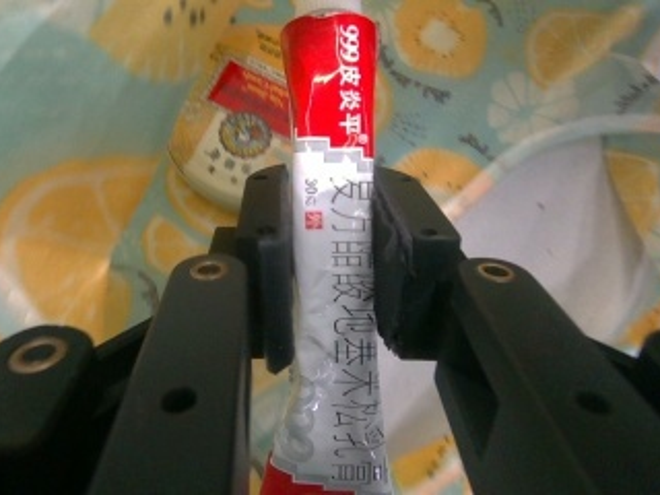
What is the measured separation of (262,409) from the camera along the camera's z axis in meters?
0.153

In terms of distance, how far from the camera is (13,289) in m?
0.142

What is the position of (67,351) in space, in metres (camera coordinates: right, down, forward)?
(-0.037, 0.015, 0.060)

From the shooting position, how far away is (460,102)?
0.201 metres

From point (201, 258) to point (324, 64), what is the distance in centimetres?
4.3

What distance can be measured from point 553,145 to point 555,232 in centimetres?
4.1

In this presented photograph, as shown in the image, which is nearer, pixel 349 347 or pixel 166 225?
pixel 349 347

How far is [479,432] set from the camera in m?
0.073

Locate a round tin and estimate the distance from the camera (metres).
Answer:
(240,135), 0.153 metres

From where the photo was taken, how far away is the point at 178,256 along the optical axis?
157 mm

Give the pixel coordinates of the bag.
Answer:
[15, 217]

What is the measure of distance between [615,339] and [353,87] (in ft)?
0.565

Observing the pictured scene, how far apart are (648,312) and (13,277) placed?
0.250 m

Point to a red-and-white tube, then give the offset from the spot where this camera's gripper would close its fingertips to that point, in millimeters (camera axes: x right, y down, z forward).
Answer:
(328, 155), offset (3, -13, -23)

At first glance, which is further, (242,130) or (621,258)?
(621,258)

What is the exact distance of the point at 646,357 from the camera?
2.69 inches

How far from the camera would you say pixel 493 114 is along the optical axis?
0.660 ft

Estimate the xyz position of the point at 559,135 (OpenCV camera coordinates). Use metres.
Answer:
(0.104, -0.051, 0.210)

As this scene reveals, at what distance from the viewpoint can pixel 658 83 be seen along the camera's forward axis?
0.630ft
